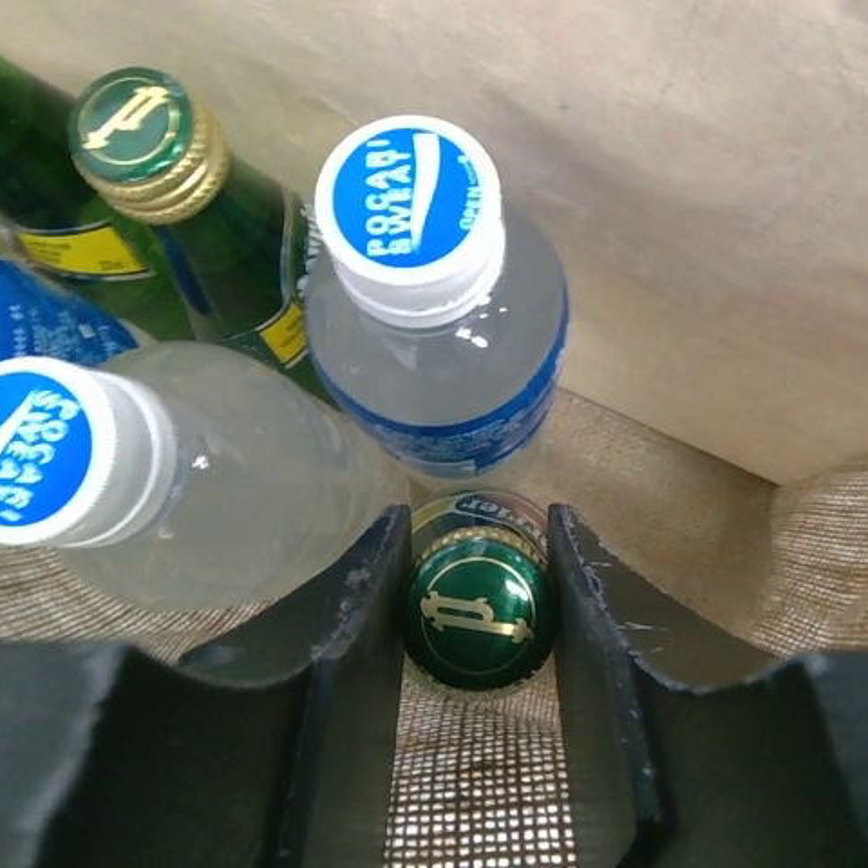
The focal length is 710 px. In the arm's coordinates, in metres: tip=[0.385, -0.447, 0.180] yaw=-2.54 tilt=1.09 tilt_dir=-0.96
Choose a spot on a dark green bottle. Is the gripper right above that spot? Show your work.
Dark green bottle: at (150, 149)
Spot straight below the gripper: (480, 523)
Offset right in the image: about -0.063 m
Offset up in the image: about 0.071 m
Image right, in the arm's axes = (cos(yaw), sin(yaw)) = (cos(-2.54), sin(-2.54)) = (-0.824, -0.566)
Image up, in the arm's axes = (-sin(yaw), cos(yaw)) = (0.566, -0.824)
Move = offset right * image right + offset up * image up = -0.063 * (-0.824, -0.566) + 0.071 * (0.566, -0.824) = (0.092, -0.023) m
Goal = tip + move = (0.385, -0.447) + (0.092, -0.023) = (0.477, -0.470) m
Distance to move = sqrt(0.092^2 + (-0.023)^2) = 0.095 m
Lined up (within 0.02 m)? 0.095 >= 0.02, so no
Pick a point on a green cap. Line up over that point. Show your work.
Green cap: at (480, 615)
Spot straight below the gripper: (480, 523)
Offset right in the image: about 0.001 m
Offset up in the image: about -0.019 m
Image right, in the arm's axes = (cos(yaw), sin(yaw)) = (cos(-2.54), sin(-2.54)) = (-0.824, -0.566)
Image up, in the arm's axes = (-sin(yaw), cos(yaw)) = (0.566, -0.824)
Move = offset right * image right + offset up * image up = 0.001 * (-0.824, -0.566) + (-0.019) * (0.566, -0.824) = (-0.012, 0.015) m
Goal = tip + move = (0.385, -0.447) + (-0.012, 0.015) = (0.373, -0.432) m
Distance to move = sqrt((-0.012)^2 + 0.015^2) = 0.019 m
Lined up before the move (within 0.02 m)? 0.019 < 0.02, so yes
